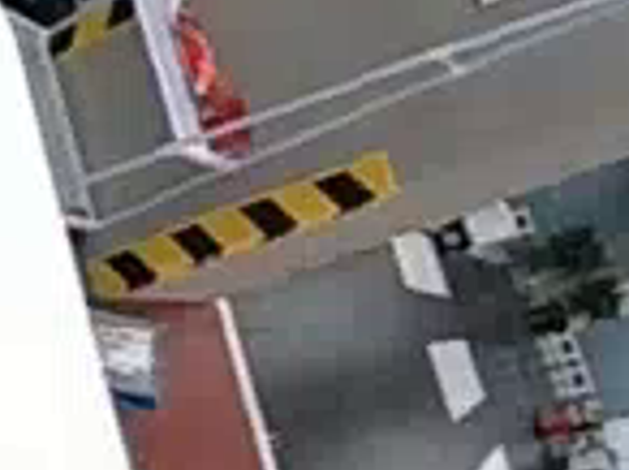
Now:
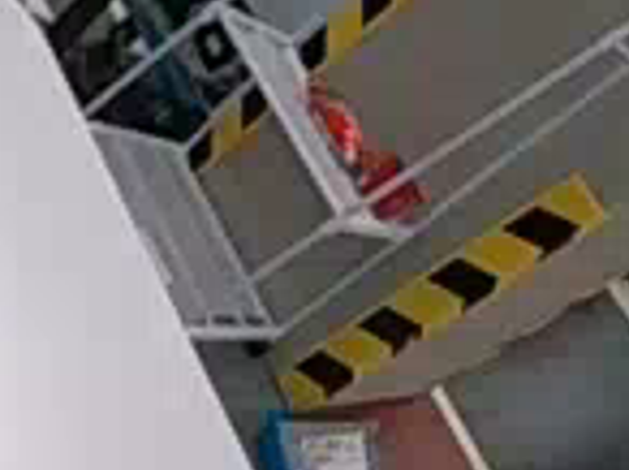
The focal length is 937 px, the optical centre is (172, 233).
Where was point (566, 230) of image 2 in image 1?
[363, 197]
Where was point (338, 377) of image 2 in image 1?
[140, 276]
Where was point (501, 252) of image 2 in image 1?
[306, 202]
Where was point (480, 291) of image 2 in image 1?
[280, 229]
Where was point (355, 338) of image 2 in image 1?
[163, 245]
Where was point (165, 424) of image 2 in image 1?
[63, 370]
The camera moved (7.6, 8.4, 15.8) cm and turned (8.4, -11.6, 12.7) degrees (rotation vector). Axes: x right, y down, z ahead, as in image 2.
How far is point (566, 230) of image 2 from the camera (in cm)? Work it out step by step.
In image 1: (363, 197)
Lens distortion: small
Corrected for the turn = (363, 197) rotated by (-8.4, 11.6, -12.7) degrees = (573, 270)
Parallax in y = 270 - 230 = 40 px
Pixels from centre = 270 - 233 = 37 px
Depth = (focal length * move down - pixels from centre * move ahead) / parallax = (937 * 8.4 - 37 * 15.8) / 40 = (7870.8 - 584.6) / 40 = 7286.2 / 40 = 182.2 cm
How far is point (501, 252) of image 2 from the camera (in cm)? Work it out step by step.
In image 1: (306, 202)
Lens distortion: small
Corrected for the turn = (306, 202) rotated by (-8.4, 11.6, -12.7) degrees = (513, 289)
Parallax in y = 289 - 252 = 37 px
Pixels from centre = 289 - 233 = 56 px
Depth = (focal length * move down - pixels from centre * move ahead) / parallax = (937 * 8.4 - 56 * 15.8) / 37 = (7870.8 - 884.8) / 37 = 6986 / 37 = 188.8 cm
